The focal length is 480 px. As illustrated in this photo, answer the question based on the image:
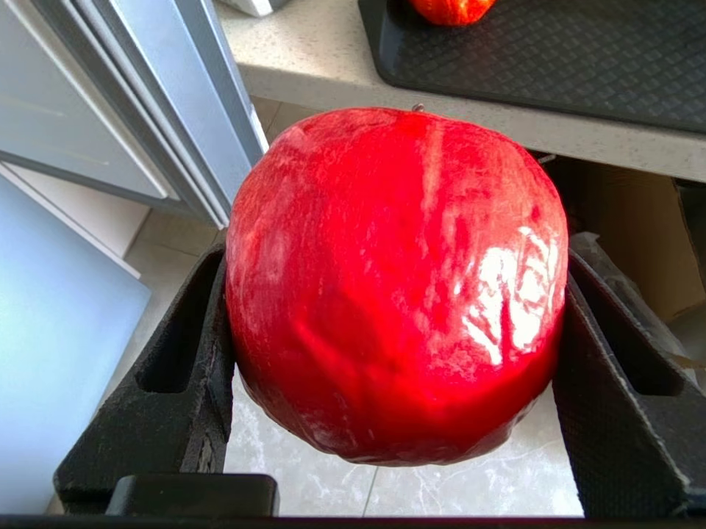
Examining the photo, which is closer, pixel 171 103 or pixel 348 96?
pixel 171 103

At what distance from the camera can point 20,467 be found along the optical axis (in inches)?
37.15

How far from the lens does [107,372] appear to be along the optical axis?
113.6 cm

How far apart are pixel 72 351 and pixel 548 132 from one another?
3.378ft

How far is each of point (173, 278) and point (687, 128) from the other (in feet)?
3.91

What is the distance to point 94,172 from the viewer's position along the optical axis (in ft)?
1.30

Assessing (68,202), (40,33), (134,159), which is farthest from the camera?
(68,202)

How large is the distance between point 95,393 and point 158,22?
107.5 cm

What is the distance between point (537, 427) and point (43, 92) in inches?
41.73

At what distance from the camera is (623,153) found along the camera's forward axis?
0.37 m

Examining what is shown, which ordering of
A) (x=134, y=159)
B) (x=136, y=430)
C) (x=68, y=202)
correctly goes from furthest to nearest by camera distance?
(x=68, y=202)
(x=134, y=159)
(x=136, y=430)

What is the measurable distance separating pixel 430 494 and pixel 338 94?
2.938 feet

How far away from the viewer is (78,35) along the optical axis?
0.783 ft

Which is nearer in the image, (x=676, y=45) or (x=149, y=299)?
(x=676, y=45)

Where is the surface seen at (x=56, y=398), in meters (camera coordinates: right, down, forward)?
(-0.630, 0.285, 0.997)

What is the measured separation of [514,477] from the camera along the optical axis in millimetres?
1004

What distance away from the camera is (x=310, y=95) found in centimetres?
42.7

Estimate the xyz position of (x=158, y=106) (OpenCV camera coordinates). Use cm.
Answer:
(-12.0, -9.8, 29.1)

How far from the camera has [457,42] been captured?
40.4 centimetres

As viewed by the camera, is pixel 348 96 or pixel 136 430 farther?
pixel 348 96

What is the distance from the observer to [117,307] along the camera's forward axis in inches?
44.01

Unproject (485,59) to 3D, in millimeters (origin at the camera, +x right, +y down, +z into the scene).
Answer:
(109, -170, 391)

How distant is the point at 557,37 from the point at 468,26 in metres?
0.07
